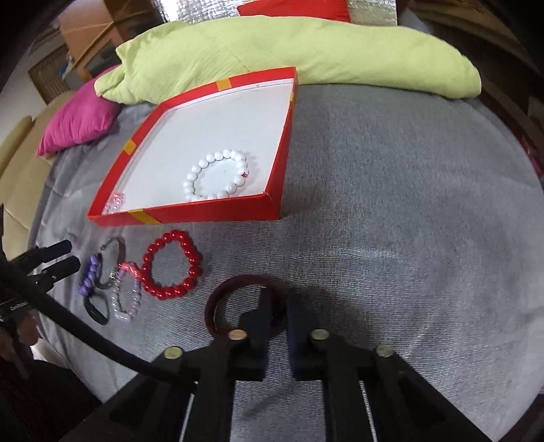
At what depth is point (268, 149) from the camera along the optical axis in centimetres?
18.8

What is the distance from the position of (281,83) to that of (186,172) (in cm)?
21.1

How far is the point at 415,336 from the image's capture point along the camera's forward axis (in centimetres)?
9.7

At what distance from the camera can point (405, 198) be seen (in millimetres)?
142

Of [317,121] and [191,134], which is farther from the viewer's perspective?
[191,134]

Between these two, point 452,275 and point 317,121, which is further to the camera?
point 317,121

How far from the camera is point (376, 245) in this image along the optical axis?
5.12 inches

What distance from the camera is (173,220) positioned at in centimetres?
17.2

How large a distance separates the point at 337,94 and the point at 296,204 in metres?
0.20

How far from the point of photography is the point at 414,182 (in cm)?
14.7

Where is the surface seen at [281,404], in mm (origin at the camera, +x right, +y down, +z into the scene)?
(3, 100, 97)

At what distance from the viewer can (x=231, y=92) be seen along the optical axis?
0.28 m

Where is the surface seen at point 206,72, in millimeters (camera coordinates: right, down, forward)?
(-126, -306, 276)

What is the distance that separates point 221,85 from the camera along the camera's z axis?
27.6cm

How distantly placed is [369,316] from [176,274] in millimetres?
142

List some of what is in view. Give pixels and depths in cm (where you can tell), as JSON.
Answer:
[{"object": "grey blanket", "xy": [391, 204], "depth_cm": 14.2}, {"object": "white bead bracelet", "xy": [204, 170]}, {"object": "dark red bangle", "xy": [215, 301]}, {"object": "red box", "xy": [112, 180], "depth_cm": 23.6}]

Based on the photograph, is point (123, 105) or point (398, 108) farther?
point (123, 105)

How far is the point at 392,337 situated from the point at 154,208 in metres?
0.20
